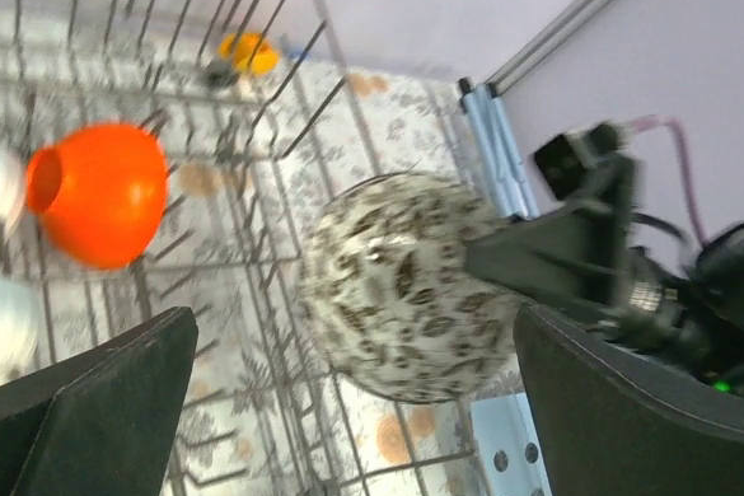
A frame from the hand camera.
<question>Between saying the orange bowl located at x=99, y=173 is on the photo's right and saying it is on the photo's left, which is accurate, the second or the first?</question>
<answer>the second</answer>
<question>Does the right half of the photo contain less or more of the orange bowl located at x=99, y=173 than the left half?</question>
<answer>less</answer>
